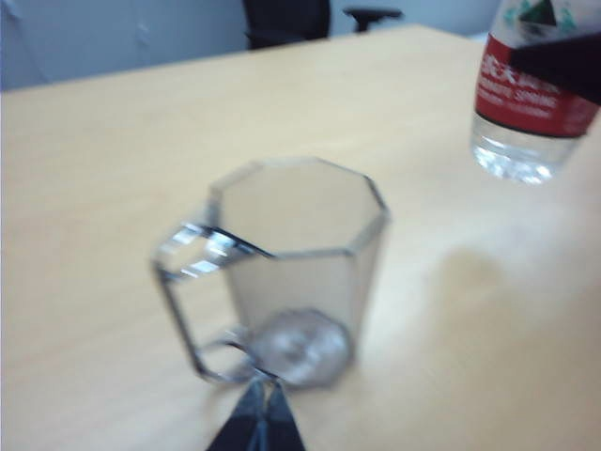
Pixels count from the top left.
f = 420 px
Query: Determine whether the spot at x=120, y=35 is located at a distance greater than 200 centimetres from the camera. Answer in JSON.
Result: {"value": false}
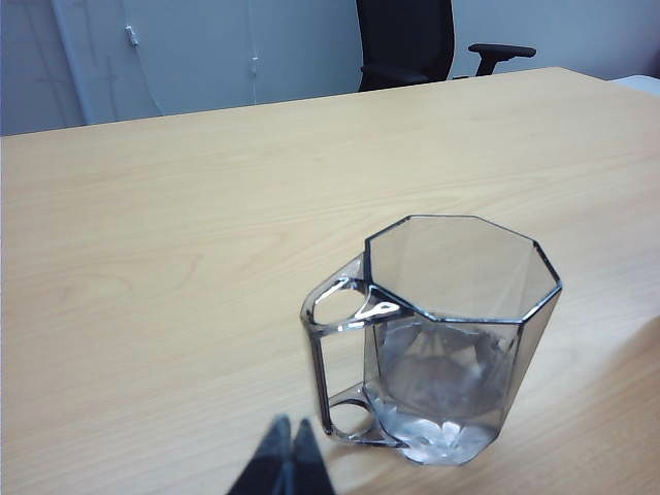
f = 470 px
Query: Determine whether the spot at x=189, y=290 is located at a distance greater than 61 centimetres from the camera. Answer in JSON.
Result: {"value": false}
